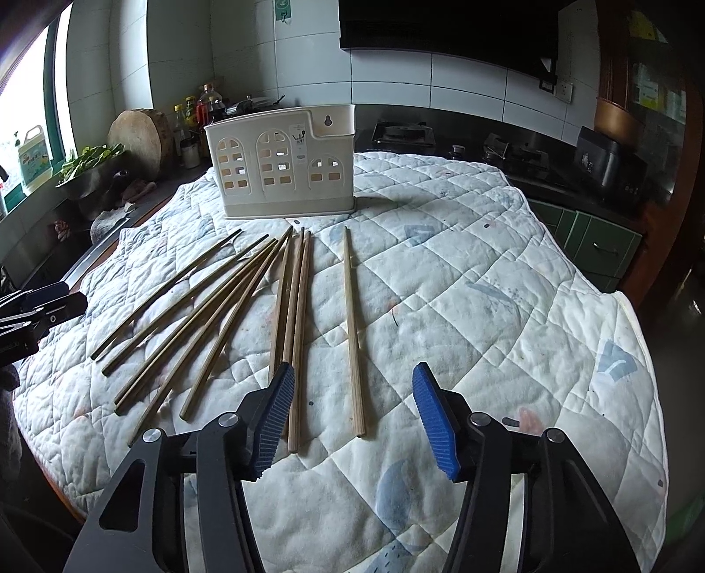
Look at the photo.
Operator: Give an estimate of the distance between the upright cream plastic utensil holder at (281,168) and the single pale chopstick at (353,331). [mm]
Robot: Best guess: 227 mm.
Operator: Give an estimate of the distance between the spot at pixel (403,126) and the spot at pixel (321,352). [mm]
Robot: Best guess: 902 mm.
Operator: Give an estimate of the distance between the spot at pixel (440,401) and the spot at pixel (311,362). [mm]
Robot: Best guess: 116 mm.
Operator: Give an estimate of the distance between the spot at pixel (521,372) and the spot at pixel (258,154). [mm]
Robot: Best guess: 353 mm.
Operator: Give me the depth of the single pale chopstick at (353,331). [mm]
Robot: Around 202 mm.
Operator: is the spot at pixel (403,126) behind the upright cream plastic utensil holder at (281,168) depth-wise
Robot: yes
